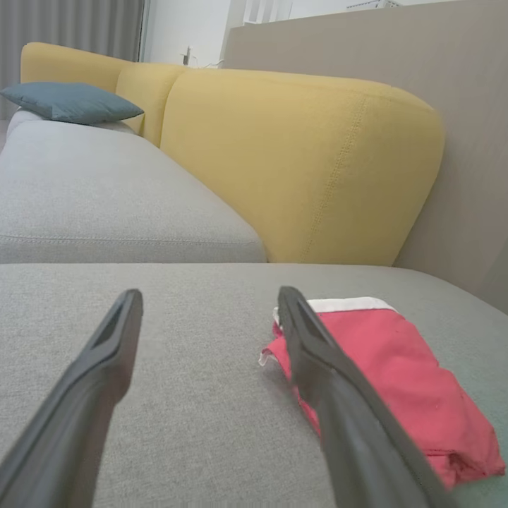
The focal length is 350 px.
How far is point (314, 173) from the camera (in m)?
0.67
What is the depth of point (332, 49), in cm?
103.4
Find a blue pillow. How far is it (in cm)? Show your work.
Pixel: (74, 103)
Edge pixels: (0, 93), (143, 111)
Apparent size = sqrt((143 - 0)**2 + (111 - 93)**2) = 144 px
Physical size ~ 65.9 cm
Distance = focal length * physical size / apparent size = 350 * 65.9 / 144 = 160.2 cm
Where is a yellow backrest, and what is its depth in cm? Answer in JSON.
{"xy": [312, 149], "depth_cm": 67.3}
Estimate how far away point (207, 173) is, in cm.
109.7
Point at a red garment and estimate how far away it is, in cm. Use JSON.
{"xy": [434, 410], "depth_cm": 23.7}
